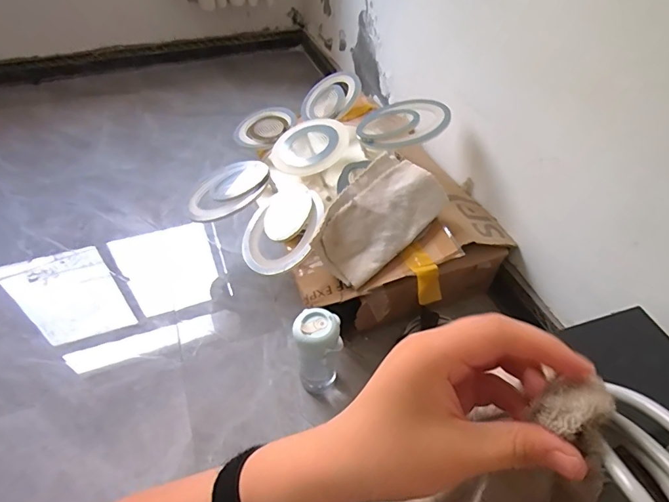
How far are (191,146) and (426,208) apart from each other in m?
0.896

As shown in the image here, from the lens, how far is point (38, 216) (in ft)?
3.943

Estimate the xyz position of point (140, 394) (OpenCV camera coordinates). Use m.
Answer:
(-0.424, 0.313, 0.968)

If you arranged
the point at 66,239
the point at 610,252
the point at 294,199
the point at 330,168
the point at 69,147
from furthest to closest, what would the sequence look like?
the point at 69,147, the point at 66,239, the point at 330,168, the point at 294,199, the point at 610,252

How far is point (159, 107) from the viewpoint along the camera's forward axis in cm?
158.8

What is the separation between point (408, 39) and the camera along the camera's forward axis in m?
1.248

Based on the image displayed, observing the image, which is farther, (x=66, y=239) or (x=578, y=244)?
(x=66, y=239)

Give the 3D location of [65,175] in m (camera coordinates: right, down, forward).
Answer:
(-0.847, -0.238, 1.381)

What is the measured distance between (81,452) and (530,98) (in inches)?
46.24

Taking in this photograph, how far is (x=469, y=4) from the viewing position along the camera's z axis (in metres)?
1.003

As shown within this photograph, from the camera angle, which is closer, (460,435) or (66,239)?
(460,435)

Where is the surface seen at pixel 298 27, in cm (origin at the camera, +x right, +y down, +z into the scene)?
(-15.9, -98.0, 188.8)

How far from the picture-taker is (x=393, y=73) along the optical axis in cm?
135.1

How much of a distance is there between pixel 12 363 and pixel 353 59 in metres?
1.359

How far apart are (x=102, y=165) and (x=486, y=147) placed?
1193 mm

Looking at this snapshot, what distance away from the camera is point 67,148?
140.7 cm

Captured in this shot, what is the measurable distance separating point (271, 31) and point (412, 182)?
4.263 feet

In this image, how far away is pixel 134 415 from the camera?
3.090 ft

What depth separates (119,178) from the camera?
1.445 meters

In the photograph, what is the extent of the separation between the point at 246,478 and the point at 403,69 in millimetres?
1293

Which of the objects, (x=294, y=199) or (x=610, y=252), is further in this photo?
(x=294, y=199)

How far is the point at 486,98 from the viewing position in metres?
1.012

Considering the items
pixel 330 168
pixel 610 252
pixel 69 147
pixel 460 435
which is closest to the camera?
pixel 460 435
